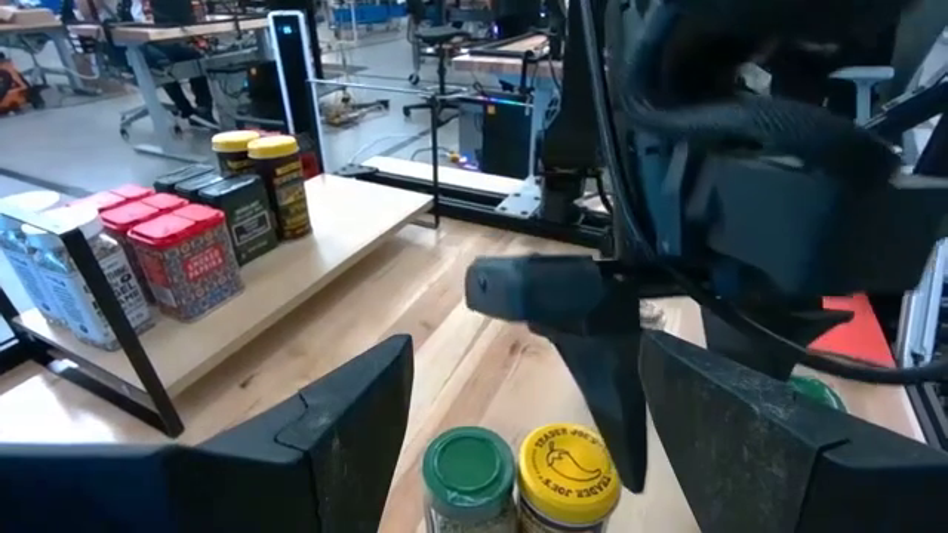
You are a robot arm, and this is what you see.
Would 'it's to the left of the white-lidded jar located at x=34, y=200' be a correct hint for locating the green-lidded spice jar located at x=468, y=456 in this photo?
no

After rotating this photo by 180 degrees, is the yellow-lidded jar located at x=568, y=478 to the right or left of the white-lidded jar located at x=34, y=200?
left

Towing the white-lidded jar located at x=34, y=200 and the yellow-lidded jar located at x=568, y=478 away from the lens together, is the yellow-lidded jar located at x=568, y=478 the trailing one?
yes

